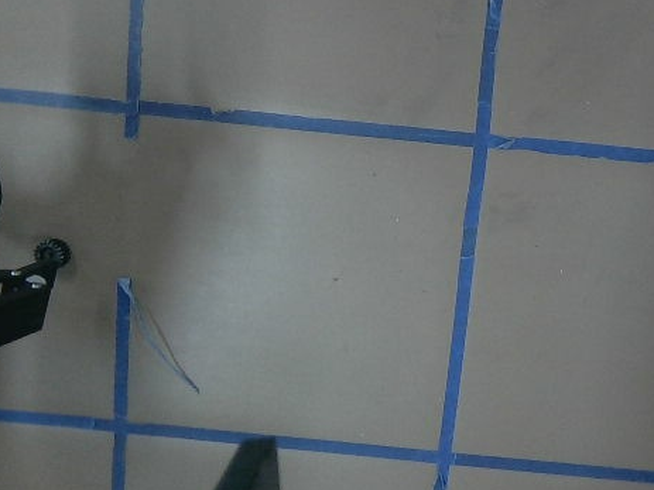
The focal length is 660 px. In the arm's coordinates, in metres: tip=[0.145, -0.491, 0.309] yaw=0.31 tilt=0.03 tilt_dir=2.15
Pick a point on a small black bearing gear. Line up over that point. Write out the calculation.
Small black bearing gear: pixel (50, 249)
Where the gripper would land: (447, 258)
Offset right in the image ≈ -0.283 m
Offset up in the image ≈ 0.014 m
Image right, in the arm's axes = (cos(yaw), sin(yaw)) = (cos(0.31), sin(0.31)) = (0.952, 0.305)
Image up, in the arm's axes = (-sin(yaw), cos(yaw)) = (-0.305, 0.952)
Move = offset right · image right + offset up · image up = -0.283 · (0.952, 0.305) + 0.014 · (-0.305, 0.952) = (-0.274, -0.073) m
Goal = tip + move = (0.145, -0.491) + (-0.274, -0.073) = (-0.129, -0.564) m
Distance to move = √((-0.274)² + (-0.073)²) = 0.284 m
Lined up already (within 0.02 m)? 0.284 ≥ 0.02, so no
